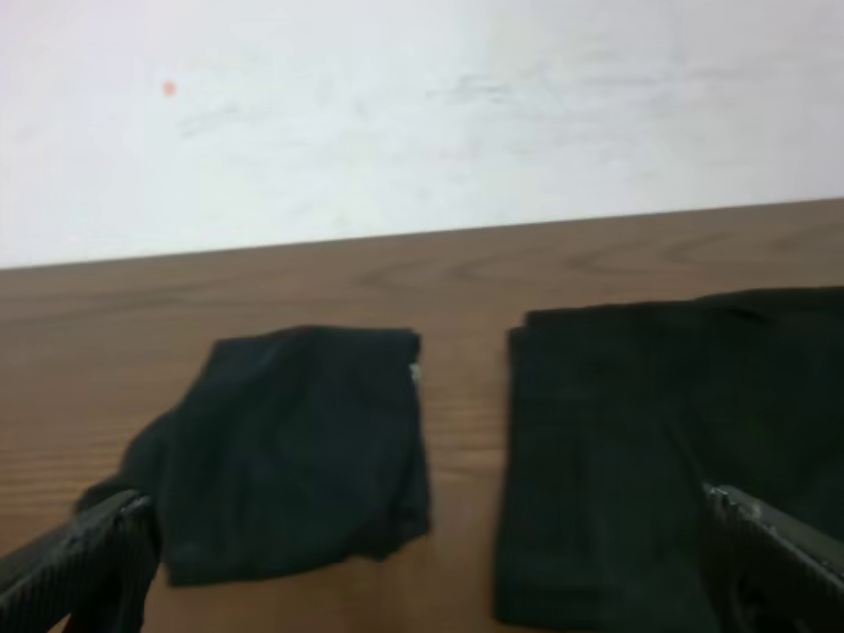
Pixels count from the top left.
Input: If the black cloth near x=809, y=389 stays put, which way does the black garment near x=278, y=465 go to reach it, right or left?
Output: right
Input: If the fingers spread to 90 millimeters, is the black garment near x=278, y=465 narrow enough for them? Return a boolean.
Output: false
